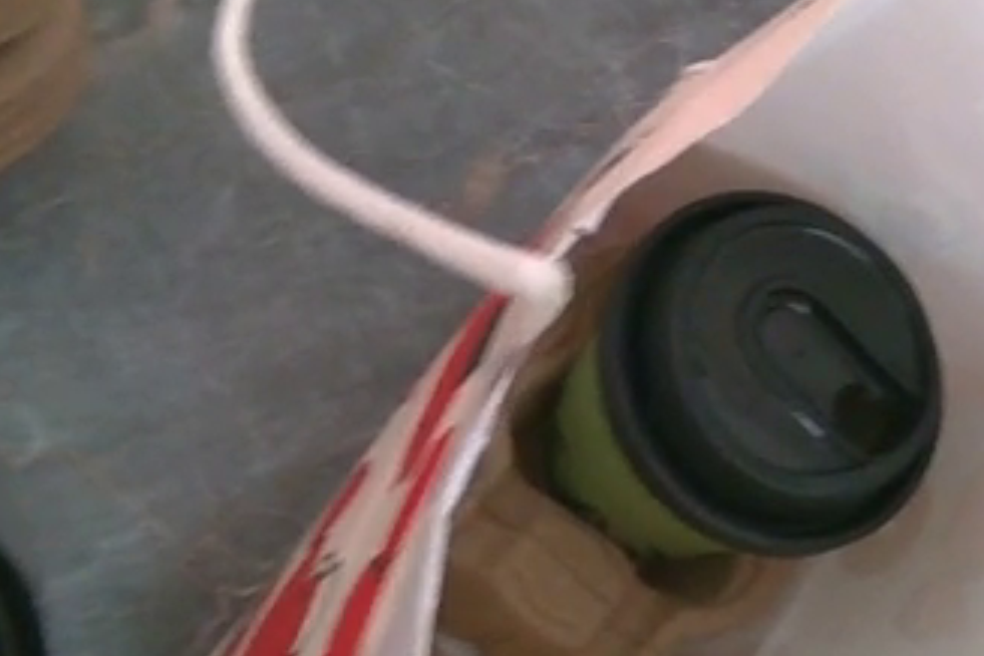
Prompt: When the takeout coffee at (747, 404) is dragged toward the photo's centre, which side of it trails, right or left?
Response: right

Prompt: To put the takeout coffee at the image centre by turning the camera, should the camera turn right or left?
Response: right

